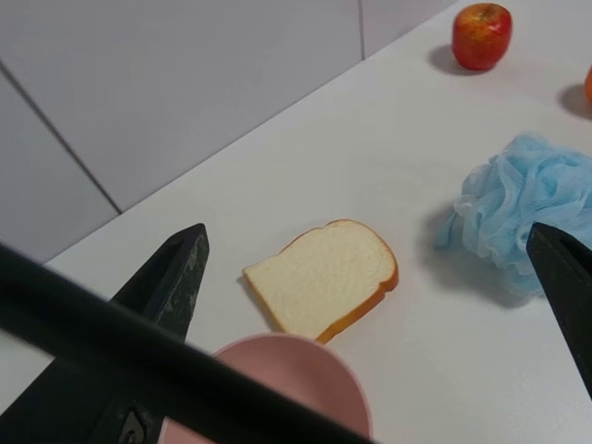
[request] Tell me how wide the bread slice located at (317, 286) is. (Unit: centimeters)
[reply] 13
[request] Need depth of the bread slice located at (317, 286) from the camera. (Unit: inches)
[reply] 17
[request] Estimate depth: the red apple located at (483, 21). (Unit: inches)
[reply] 22
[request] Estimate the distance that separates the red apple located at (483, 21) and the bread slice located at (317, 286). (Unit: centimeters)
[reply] 41
